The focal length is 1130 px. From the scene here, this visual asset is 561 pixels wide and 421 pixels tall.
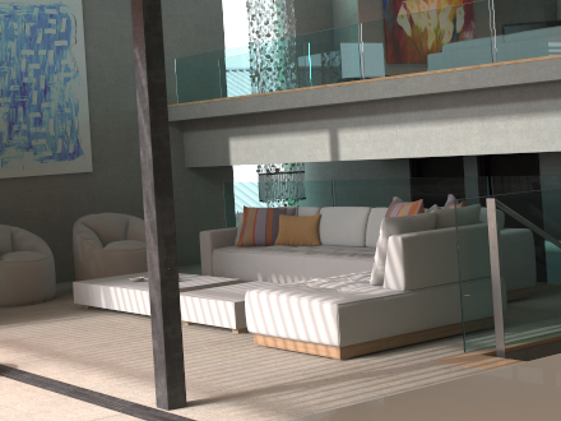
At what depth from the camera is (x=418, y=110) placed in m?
10.6

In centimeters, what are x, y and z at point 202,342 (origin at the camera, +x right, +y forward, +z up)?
(-57, 827, -96)

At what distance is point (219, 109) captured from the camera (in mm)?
12641

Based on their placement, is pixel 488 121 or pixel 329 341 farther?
pixel 488 121

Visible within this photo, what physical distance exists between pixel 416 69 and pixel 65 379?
4.82m

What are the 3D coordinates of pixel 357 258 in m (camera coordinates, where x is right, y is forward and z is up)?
(0.65, 9.67, -0.40)

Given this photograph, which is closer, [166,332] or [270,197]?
[166,332]

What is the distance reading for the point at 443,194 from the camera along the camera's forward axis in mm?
11152

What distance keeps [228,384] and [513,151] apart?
408cm

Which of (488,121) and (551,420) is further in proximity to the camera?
(488,121)

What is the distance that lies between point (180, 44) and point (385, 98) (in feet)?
12.9

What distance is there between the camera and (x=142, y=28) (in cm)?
606

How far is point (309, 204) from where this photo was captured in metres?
12.8

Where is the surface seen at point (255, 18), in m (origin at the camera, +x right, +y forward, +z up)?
(-0.32, 14.18, 2.44)

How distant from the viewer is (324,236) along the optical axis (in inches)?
436

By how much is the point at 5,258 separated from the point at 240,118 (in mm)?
3281

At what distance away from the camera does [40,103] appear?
41.3ft

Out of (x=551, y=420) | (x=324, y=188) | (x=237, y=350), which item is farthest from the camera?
(x=324, y=188)

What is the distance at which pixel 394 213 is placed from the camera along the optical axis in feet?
32.4

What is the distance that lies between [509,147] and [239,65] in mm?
3901

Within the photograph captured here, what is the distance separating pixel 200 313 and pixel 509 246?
2543 millimetres

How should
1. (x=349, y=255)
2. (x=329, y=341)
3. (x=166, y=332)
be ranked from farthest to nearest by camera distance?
(x=349, y=255) > (x=329, y=341) > (x=166, y=332)

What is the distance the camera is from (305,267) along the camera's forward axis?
10.2 metres
